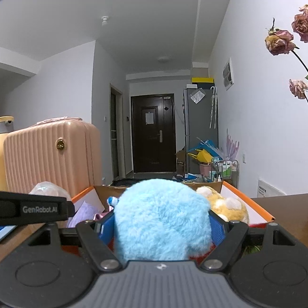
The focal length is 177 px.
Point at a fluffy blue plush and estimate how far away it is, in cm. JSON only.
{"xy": [162, 218], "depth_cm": 11.5}
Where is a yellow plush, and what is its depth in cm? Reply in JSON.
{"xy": [228, 208], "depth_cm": 21.8}
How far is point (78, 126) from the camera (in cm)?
36.4
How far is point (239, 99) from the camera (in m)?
1.632
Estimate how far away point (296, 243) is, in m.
0.060
